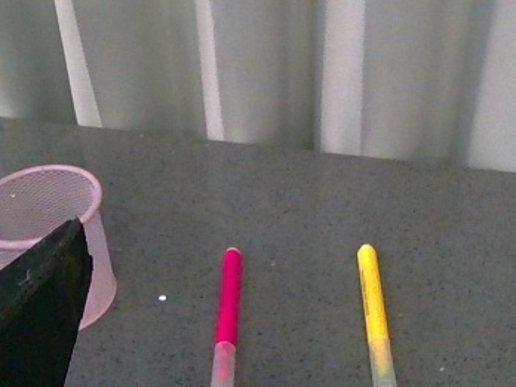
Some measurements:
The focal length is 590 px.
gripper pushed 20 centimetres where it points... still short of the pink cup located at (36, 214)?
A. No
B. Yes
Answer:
B
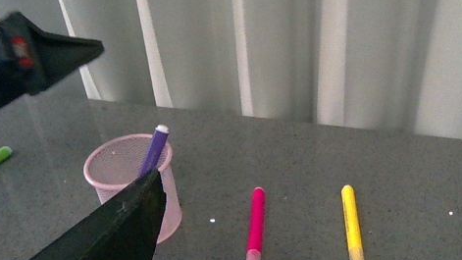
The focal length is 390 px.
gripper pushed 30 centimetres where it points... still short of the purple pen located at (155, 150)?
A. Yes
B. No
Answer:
B
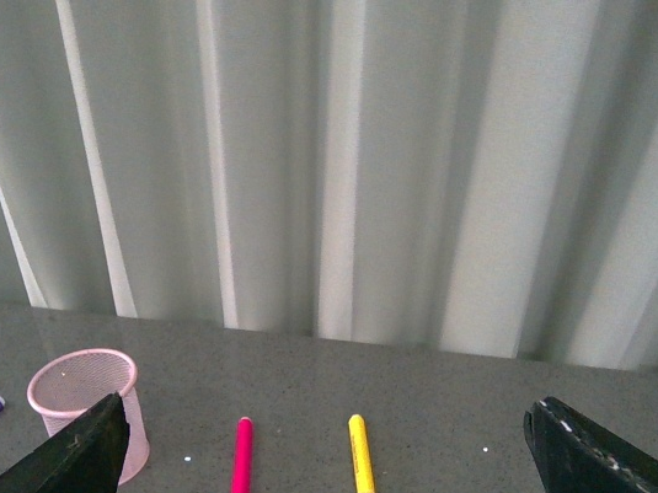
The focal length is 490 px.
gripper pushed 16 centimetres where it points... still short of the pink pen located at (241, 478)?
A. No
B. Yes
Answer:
B
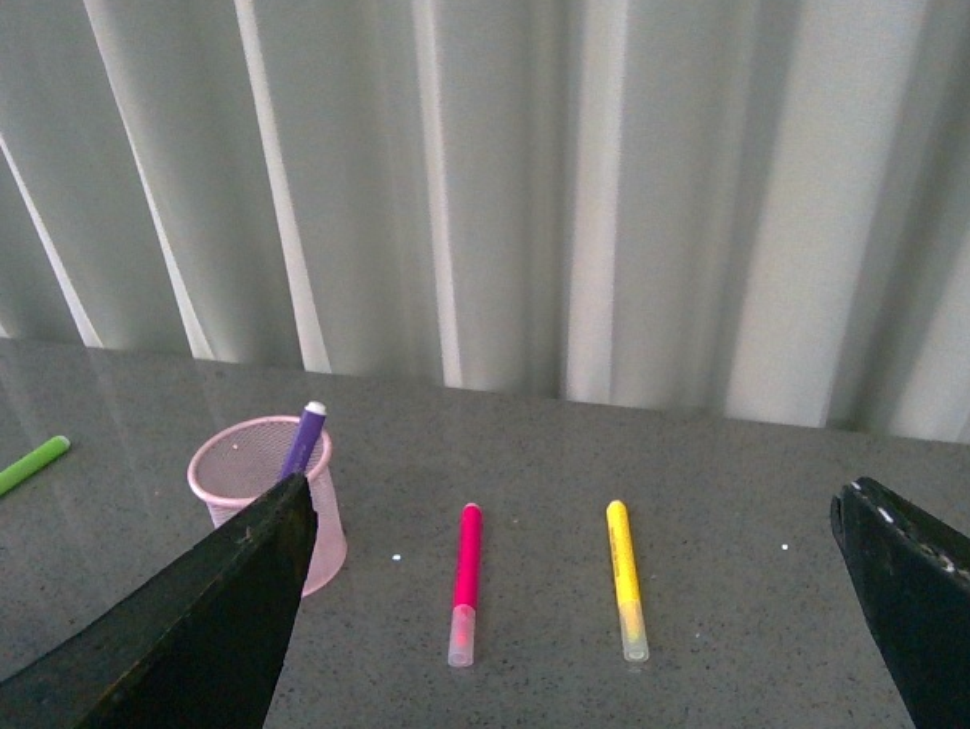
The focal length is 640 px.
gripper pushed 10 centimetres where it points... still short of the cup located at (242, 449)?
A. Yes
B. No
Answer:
A
